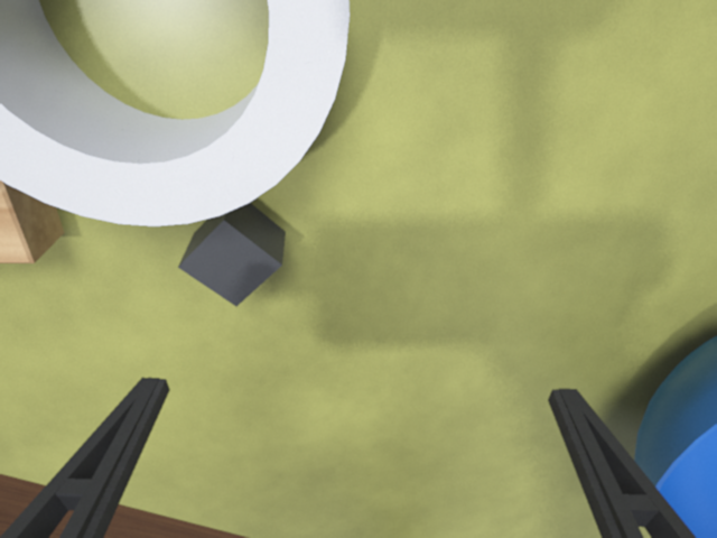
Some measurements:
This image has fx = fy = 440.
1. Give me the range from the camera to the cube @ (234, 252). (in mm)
approx. 164 millimetres
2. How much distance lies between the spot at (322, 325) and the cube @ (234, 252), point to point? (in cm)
approx. 7.3 centimetres
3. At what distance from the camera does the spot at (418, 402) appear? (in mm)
approx. 260 millimetres
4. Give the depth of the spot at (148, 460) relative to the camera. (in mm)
approx. 266 millimetres
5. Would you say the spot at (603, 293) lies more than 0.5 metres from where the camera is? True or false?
false
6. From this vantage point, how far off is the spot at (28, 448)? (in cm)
approx. 25.2 centimetres
